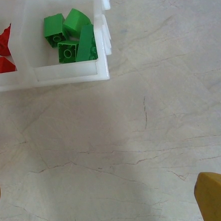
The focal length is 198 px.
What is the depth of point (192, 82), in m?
0.264
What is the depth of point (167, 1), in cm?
31.3
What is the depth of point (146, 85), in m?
0.280
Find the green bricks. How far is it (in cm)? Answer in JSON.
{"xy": [71, 34], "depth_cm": 32.4}
